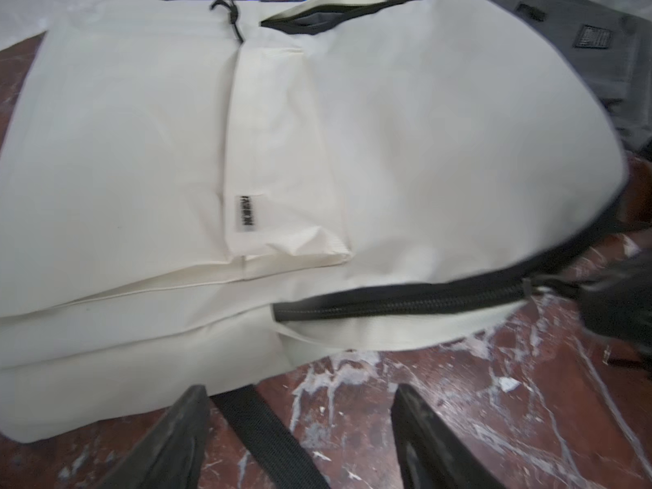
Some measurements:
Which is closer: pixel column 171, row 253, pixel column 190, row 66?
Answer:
Pixel column 171, row 253
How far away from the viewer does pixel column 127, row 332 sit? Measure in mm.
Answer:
Approximately 125 millimeters
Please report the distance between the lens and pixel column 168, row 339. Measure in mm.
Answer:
Approximately 126 millimeters
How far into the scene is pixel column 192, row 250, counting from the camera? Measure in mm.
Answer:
Approximately 150 millimeters
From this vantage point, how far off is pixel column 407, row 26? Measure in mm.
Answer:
Approximately 259 millimeters
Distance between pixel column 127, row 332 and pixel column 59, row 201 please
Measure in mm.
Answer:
Approximately 106 millimeters
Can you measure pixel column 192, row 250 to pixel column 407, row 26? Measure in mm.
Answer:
Approximately 266 millimeters
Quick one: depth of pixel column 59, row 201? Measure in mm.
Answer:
Approximately 161 millimeters
